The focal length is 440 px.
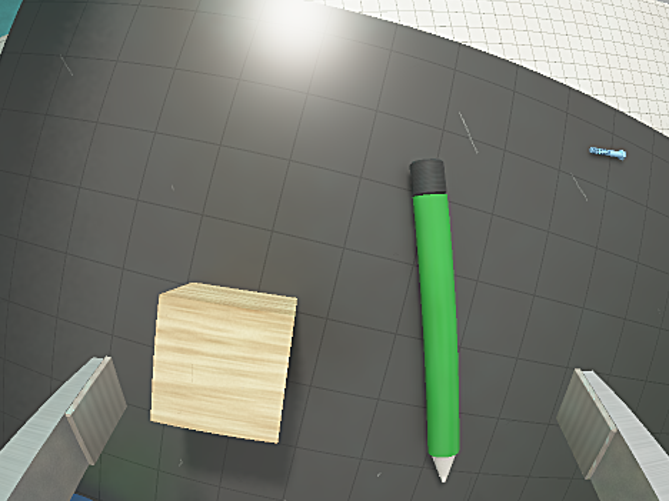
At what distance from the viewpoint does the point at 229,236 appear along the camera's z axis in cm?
18.2

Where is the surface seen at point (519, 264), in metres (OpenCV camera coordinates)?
(0.085, 0.006, 0.191)

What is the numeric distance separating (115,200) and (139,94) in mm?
49

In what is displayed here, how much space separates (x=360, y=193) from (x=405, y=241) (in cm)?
2.8

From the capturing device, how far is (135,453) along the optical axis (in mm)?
181

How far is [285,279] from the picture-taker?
7.26 inches

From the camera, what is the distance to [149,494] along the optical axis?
0.596ft

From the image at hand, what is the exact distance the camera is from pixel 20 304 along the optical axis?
17.6cm

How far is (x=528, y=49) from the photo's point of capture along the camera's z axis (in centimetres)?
19.0

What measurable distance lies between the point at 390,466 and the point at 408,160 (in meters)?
0.140

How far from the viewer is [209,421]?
5.44 inches

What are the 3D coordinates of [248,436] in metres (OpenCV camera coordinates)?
(-0.030, 0.063, 0.139)

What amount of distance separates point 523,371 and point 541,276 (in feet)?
0.153

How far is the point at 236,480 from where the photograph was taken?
184 millimetres
